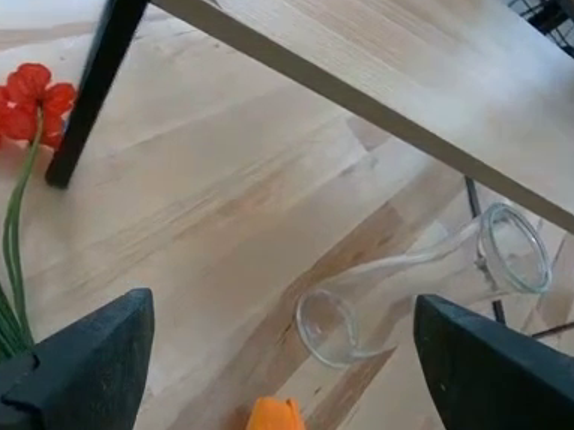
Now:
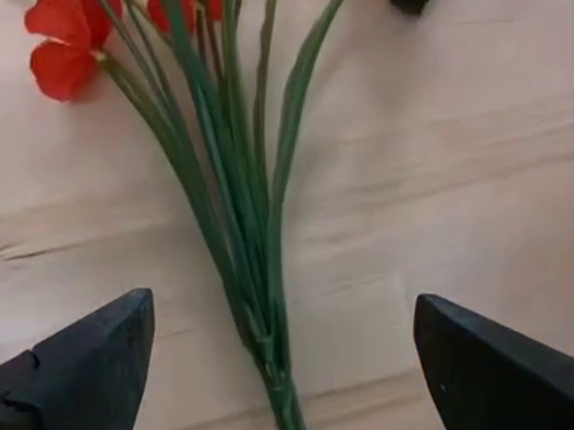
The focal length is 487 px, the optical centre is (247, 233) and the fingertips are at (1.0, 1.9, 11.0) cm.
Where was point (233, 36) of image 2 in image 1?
out of view
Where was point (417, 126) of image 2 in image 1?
[84, 248]
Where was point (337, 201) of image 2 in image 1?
[55, 304]
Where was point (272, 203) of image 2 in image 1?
[17, 316]
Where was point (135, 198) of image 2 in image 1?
out of view
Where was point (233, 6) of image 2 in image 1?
out of view
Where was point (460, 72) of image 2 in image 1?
[100, 213]
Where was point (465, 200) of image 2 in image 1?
[127, 280]
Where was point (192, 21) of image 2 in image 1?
out of view
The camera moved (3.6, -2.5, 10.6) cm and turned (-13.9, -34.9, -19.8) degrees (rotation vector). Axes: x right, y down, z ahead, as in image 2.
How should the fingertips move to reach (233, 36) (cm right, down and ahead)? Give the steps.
Same point in image 1: out of view, so can't triangulate
Depth by eye ~ 14.6 cm
Right of the camera = (x - centre x) * depth / focal length = (233 - 247) * 14.6 / 487 = -0.4 cm
Down from the camera = (y - centre y) * depth / focal length = (36 - 233) * 14.6 / 487 = -5.9 cm
Offset = (right, down, depth) - fingertips = (-0.4, -5.9, 14.6) - (1.0, 1.9, 11.0) = (-1.4, -7.8, 3.6) cm
Is that point where the fingertips would close? no
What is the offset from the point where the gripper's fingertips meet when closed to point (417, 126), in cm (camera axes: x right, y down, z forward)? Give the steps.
Same point in image 1: (84, 248)
Lens distortion: small
Corrected for the turn = (84, 248) rotated by (13.9, 34.9, 19.8) degrees = (412, 123)
Parallax in x = 412 - 417 = -5 px, too small to triangulate
Depth by eye ~ 16.2 cm
Right of the camera = (x - centre x) * depth / focal length = (417 - 247) * 16.2 / 487 = 5.7 cm
Down from the camera = (y - centre y) * depth / focal length = (126 - 233) * 16.2 / 487 = -3.6 cm
Offset = (right, down, depth) - fingertips = (5.7, -3.6, 16.2) - (1.0, 1.9, 11.0) = (4.7, -5.5, 5.2) cm
Is that point where the fingertips would close? no
